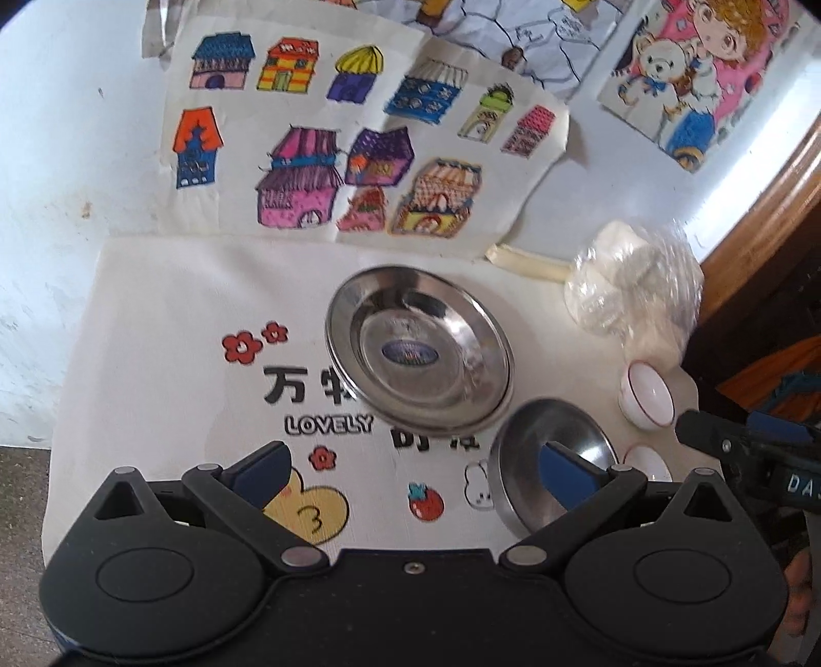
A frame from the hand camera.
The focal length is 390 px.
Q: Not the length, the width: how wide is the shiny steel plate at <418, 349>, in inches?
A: 6.5 inches
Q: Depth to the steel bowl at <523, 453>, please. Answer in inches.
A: 10.6 inches
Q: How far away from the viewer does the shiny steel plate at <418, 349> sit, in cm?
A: 33.5 centimetres
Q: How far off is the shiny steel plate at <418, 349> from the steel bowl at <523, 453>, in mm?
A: 128 millimetres
